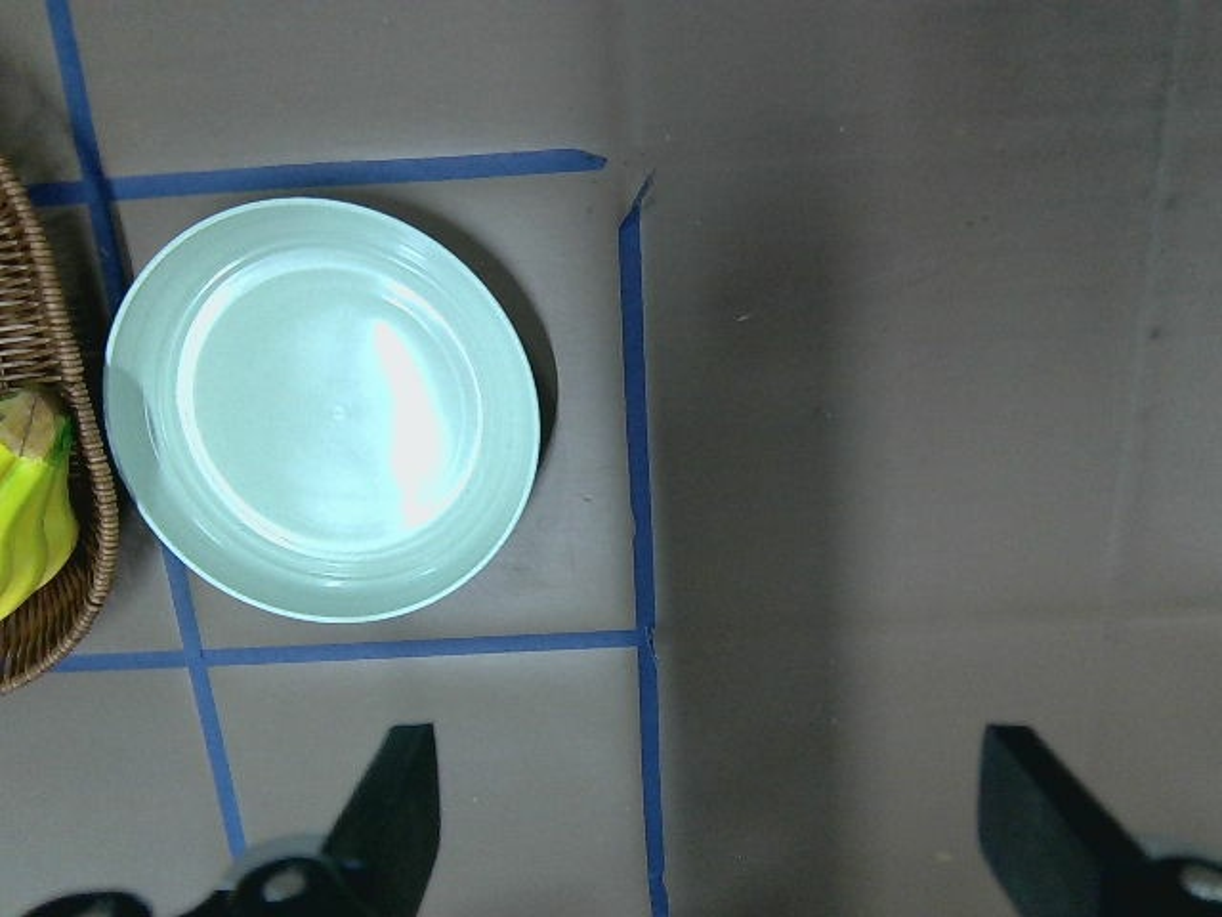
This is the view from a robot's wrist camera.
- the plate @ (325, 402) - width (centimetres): 19.6
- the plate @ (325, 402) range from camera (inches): 16.4
